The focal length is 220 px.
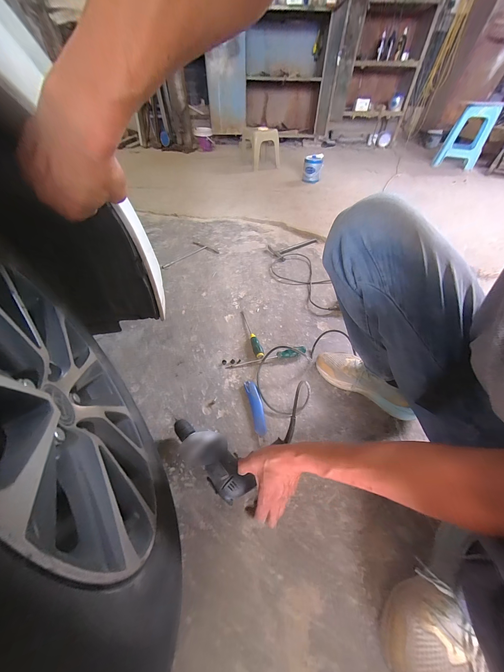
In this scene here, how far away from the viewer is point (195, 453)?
0.542 metres

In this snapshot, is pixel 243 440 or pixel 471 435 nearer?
pixel 471 435

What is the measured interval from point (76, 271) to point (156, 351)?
1.158 feet

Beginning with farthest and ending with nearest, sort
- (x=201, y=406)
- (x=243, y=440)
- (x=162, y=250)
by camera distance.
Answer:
(x=162, y=250), (x=201, y=406), (x=243, y=440)

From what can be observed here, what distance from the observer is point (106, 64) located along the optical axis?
178mm

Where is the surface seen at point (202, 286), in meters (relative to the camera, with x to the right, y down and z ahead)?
(-0.227, -0.229, 1.020)

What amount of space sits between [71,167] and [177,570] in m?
0.477

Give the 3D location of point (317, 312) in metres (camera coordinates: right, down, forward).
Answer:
(0.271, -0.099, 0.911)

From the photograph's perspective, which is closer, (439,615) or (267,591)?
(439,615)

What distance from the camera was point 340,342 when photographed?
2.620 ft

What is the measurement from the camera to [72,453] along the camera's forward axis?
25.7 centimetres

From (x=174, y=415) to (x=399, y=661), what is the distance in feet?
1.868

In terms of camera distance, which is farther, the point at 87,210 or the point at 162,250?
the point at 162,250

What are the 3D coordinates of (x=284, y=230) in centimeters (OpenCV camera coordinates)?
(22.0, -70.3, 147.4)

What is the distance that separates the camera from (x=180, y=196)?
5.713ft

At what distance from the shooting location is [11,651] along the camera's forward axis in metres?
0.099

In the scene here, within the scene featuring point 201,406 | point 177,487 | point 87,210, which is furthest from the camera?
point 201,406

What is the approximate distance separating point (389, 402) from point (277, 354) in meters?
0.338

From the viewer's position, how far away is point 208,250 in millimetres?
1258

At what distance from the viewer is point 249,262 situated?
118.0cm

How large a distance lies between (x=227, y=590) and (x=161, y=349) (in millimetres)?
609

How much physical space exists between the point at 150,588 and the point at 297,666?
1.126 feet

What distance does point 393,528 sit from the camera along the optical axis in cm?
45.3
